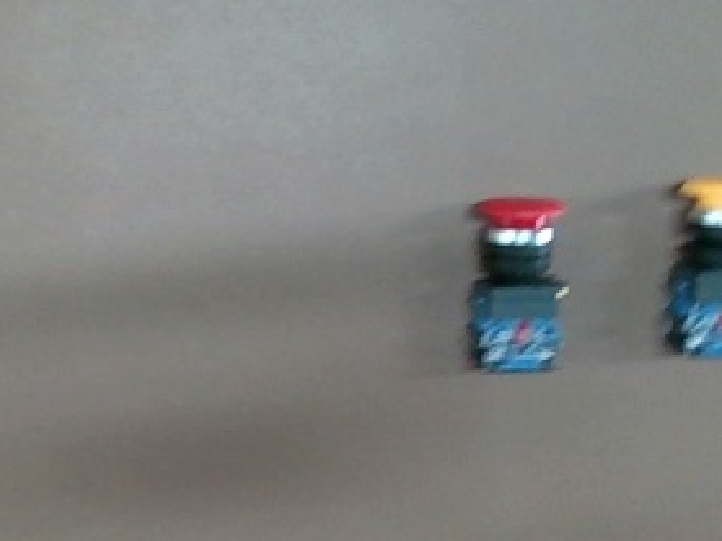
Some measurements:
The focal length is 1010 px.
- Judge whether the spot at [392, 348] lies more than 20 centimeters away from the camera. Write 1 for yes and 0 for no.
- 1
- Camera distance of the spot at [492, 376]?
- About 49.8 centimeters
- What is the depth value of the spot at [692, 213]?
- About 48.8 centimeters
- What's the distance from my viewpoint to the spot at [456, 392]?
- About 49.7 centimeters
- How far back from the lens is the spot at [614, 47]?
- About 48.7 centimeters
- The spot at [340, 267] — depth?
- About 48.3 centimeters
